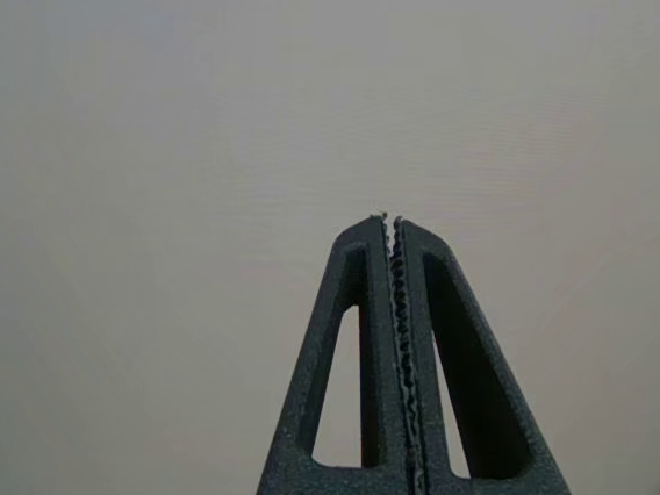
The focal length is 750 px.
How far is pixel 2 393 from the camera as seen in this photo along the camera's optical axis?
64.3 centimetres

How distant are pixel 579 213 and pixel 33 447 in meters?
0.527

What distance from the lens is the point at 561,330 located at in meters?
0.631

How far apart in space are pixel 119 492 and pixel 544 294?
450mm

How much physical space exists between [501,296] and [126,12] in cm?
35.3

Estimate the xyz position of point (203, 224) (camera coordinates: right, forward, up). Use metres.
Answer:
(-0.095, 0.557, 0.016)

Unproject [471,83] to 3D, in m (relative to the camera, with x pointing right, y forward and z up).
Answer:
(0.093, 0.503, 0.109)

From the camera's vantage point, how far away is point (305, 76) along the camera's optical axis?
0.496 meters

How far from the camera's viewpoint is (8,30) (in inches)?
18.54

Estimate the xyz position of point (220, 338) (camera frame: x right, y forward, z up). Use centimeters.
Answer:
(-9.3, 61.9, -7.7)

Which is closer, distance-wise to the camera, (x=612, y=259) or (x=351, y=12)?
(x=351, y=12)

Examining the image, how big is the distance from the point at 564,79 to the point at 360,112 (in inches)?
5.38

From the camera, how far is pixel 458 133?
523mm

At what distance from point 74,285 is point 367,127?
0.261 metres

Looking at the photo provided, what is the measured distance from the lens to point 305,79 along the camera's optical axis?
498 mm

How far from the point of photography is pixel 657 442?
0.723 meters

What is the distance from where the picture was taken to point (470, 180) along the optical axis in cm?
54.5

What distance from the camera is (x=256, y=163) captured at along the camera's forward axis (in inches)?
20.88

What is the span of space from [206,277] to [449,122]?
0.219 meters
